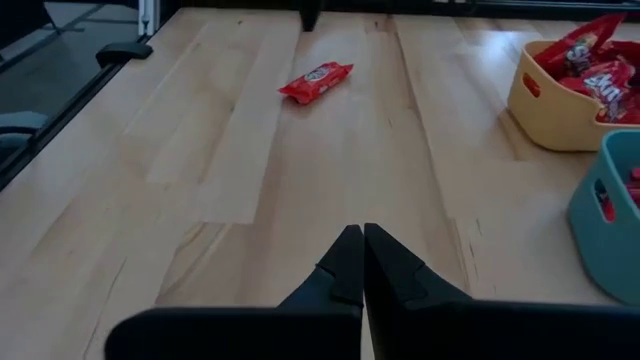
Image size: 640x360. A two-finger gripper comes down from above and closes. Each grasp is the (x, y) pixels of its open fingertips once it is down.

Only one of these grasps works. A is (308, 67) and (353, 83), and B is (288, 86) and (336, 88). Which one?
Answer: A

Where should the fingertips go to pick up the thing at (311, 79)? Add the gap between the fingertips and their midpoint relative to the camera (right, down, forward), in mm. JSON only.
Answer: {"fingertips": [[298, 70], [346, 93]], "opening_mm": 71, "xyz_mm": [-2, -110, 357]}

